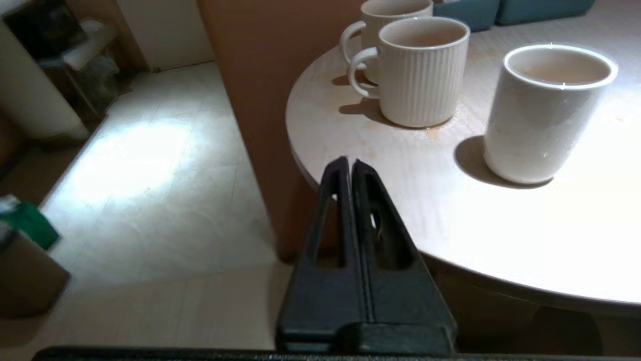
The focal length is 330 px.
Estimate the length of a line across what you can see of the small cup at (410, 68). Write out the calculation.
True size: about 12.1 cm
Edges: (354, 58), (462, 79)
Apparent size = sqrt((462 - 354)^2 + (79 - 58)^2) = 110 px
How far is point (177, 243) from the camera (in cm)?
125.8
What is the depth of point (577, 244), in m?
0.244
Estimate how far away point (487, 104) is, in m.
0.407
